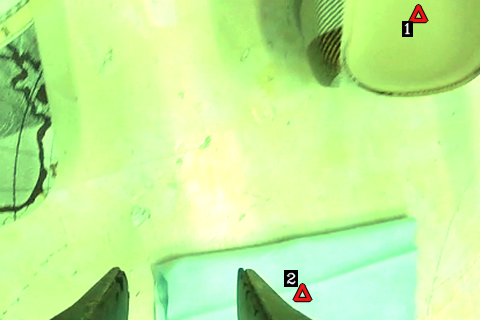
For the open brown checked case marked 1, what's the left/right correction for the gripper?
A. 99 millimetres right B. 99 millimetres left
A. 99 millimetres right
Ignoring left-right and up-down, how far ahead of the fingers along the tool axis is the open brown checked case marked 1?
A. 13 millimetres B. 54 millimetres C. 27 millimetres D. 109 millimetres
D. 109 millimetres
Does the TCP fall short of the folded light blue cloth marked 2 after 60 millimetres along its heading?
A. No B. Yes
A. No
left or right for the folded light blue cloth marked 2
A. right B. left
A. right
